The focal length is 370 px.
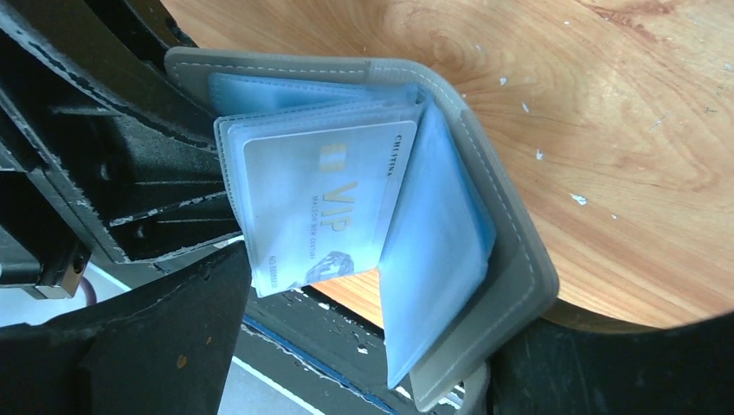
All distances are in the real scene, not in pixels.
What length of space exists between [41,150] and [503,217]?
0.109 metres

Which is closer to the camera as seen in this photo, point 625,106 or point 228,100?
point 228,100

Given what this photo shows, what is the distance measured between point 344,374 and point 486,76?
233 millimetres

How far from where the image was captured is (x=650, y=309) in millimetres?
170

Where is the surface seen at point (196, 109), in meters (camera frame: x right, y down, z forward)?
(-0.048, -0.027, 0.106)

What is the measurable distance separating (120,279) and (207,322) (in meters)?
0.292

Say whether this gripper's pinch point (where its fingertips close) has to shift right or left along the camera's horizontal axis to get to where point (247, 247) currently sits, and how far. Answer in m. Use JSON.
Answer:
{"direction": "left", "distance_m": 0.033}

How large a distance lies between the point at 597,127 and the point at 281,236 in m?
0.127

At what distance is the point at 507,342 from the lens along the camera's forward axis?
0.082 m

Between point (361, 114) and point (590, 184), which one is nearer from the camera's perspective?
point (361, 114)

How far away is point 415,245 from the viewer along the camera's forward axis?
120mm

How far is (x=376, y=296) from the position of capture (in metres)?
0.230

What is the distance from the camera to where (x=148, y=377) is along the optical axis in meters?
0.076

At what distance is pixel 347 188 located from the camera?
124 millimetres

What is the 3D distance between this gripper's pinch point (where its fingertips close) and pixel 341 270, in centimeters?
1.0

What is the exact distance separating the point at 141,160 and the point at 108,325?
61 millimetres

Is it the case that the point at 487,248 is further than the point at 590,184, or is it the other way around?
the point at 590,184

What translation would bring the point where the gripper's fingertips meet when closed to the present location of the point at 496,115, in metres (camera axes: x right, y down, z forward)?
(0.062, -0.056, 0.006)

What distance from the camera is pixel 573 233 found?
16.6 cm

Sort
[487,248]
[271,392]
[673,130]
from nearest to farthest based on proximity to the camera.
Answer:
[487,248] → [673,130] → [271,392]

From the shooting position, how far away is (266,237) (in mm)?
125

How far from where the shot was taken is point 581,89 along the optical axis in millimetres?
140

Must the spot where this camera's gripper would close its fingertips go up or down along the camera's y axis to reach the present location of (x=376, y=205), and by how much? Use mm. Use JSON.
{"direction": "up", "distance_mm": 18}

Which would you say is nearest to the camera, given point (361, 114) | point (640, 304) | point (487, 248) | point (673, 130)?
point (487, 248)

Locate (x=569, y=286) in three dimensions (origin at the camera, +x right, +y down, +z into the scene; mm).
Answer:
(100, 39, 179)

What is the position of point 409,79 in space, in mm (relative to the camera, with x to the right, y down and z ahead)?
(15, -40, 118)
